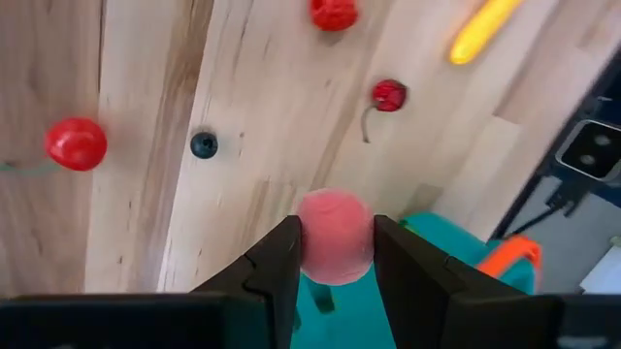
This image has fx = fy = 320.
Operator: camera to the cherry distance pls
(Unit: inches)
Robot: 8
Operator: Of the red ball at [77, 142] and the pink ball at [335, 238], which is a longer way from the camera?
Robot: red ball
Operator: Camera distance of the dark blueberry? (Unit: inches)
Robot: 7
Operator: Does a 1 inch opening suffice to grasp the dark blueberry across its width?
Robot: Yes.
